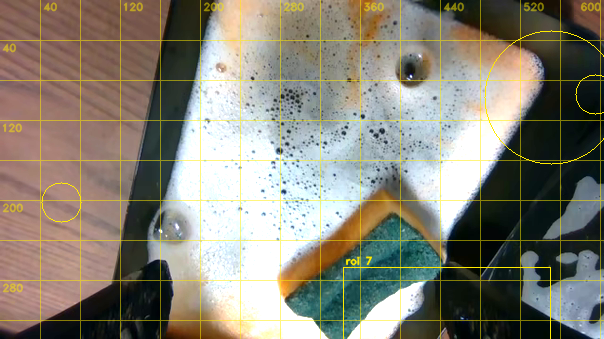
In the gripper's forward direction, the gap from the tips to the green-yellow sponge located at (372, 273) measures 6.1 centimeters.
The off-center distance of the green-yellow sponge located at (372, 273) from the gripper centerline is 4.0 centimeters to the right.
